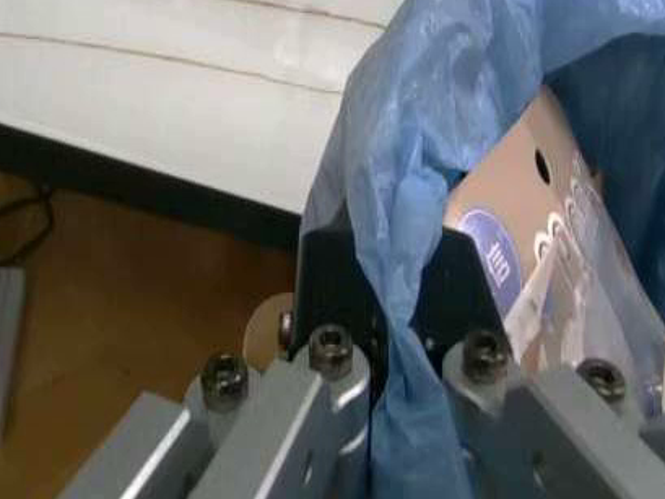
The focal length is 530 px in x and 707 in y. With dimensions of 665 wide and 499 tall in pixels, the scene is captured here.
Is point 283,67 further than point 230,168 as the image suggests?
Yes

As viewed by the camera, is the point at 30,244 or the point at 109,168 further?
the point at 30,244

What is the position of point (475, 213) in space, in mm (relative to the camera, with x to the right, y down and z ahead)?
(41, -8, 149)

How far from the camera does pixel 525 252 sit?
16.0 cm

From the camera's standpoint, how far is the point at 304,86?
15.73 inches

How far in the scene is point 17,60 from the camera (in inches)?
12.06

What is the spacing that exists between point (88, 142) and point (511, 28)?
0.240m

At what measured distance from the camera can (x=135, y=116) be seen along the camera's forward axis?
12.60 inches

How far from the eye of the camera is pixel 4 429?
90.9cm

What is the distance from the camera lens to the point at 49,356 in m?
1.004

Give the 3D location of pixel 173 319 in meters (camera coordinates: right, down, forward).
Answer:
(-0.347, 0.113, 1.143)

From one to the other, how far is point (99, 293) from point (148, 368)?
16.7 cm

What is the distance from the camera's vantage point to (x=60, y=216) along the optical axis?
3.805 ft

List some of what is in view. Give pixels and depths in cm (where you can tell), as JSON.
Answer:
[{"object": "brown paper bag", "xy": [525, 190], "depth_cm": 16.7}, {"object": "light-blue bag", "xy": [630, 69]}]

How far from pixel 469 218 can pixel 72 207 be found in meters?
1.207

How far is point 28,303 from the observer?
1036mm

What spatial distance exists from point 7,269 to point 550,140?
3.593 ft

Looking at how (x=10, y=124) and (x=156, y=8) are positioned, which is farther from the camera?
(x=156, y=8)
